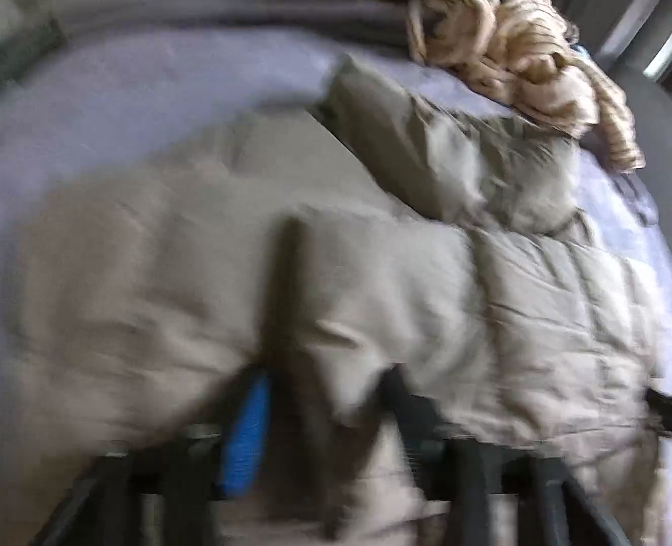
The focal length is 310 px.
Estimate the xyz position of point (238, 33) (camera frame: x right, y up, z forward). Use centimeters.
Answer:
(-13.0, 33.3, 32.6)

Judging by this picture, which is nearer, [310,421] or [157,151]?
[310,421]

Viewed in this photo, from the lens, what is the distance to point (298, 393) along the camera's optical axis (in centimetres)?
11.1

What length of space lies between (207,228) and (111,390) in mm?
81

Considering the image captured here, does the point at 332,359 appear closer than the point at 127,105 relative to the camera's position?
Yes

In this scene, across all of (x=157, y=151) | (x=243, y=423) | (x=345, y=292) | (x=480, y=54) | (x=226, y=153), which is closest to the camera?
(x=243, y=423)

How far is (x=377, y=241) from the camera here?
15.0 centimetres

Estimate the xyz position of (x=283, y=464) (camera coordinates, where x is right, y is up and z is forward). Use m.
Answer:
(-0.019, -0.071, 0.099)

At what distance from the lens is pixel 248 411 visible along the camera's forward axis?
8.8cm

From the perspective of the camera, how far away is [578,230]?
0.21 m

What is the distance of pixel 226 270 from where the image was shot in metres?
0.12

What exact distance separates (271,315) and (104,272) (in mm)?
78

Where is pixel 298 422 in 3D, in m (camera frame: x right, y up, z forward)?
(-0.014, -0.056, 0.108)

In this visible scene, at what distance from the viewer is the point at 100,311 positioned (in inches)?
4.08

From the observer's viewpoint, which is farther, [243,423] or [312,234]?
[312,234]

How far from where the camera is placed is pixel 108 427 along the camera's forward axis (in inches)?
3.38

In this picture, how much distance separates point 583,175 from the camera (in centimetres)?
36.6

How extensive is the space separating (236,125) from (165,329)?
128 millimetres

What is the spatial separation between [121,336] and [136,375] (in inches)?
0.68

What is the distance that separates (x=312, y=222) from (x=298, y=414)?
0.279 ft

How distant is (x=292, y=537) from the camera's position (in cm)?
9.0

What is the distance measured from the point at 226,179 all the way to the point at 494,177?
0.596ft

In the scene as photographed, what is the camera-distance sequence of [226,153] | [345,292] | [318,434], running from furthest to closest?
[226,153], [345,292], [318,434]
